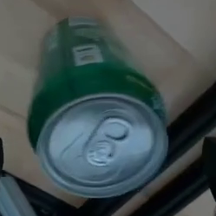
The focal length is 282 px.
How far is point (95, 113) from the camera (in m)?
0.109
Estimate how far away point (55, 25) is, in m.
0.214
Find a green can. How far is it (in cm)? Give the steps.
Location: (97, 132)
Opposite edges: (38, 155), (140, 73)
Apparent size = sqrt((140 - 38)**2 + (155 - 73)**2) = 131 px
True size ~ 5.3 cm
Distance from the camera = focal length * true size / apparent size = 282 * 5.3 / 131 = 11.4 cm
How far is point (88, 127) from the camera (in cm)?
11.1
